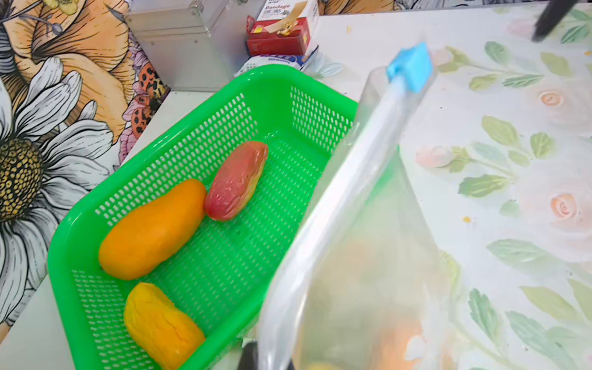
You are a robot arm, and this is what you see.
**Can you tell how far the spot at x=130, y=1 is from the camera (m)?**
about 0.58 m

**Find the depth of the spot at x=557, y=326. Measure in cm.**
about 35 cm

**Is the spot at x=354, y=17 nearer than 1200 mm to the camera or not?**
yes

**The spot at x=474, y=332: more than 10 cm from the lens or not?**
yes

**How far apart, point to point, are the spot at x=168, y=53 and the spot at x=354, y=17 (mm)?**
about 361 mm

